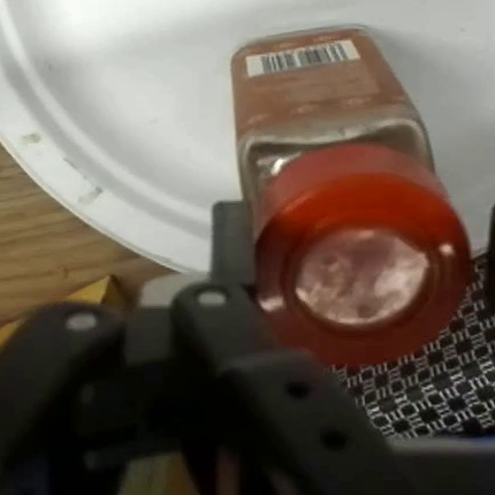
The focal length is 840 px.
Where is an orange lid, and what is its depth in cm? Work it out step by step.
Location: (363, 267)
Edge pixels: (364, 144), (364, 365)
Apparent size = 365 − 144 = 221 px
Real size ≈ 4.1 cm
Distance = focal length × real size ÷ apparent size = 840 × 4.1 ÷ 221 = 15.6 cm
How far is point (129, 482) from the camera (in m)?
0.213
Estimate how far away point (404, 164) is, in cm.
15.5
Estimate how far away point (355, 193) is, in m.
0.147
